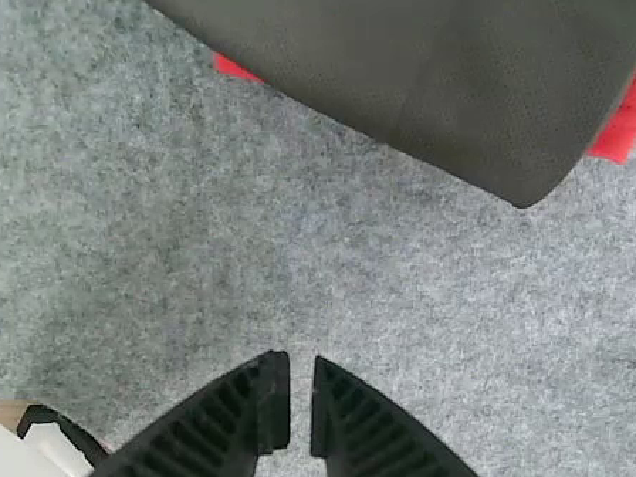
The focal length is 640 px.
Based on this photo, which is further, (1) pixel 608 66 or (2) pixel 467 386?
(2) pixel 467 386

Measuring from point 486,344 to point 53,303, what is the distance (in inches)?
6.80

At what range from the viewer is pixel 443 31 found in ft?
0.529

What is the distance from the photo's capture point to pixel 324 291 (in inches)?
9.92

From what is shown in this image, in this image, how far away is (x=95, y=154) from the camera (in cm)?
22.6

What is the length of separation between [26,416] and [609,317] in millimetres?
241

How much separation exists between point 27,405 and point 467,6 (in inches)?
8.40

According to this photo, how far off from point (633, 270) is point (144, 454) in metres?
0.233

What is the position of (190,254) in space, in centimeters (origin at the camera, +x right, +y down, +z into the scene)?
(-4.8, 0.6, 24.1)

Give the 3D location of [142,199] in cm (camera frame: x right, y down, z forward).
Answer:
(-6.3, -1.4, 23.2)

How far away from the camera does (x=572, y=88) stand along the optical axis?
0.532ft

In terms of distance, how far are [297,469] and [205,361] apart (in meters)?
0.066

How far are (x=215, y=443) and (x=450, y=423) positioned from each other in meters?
0.195

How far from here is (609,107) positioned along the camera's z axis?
0.163m

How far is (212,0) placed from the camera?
0.164 m

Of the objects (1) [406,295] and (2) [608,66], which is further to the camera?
(1) [406,295]

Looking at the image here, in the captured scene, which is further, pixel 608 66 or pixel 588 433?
pixel 588 433

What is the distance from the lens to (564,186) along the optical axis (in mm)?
253

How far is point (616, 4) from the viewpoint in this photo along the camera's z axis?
0.510ft

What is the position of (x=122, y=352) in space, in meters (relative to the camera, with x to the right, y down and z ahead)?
(-0.076, 0.044, 0.249)

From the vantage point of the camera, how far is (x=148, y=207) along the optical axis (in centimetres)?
23.4
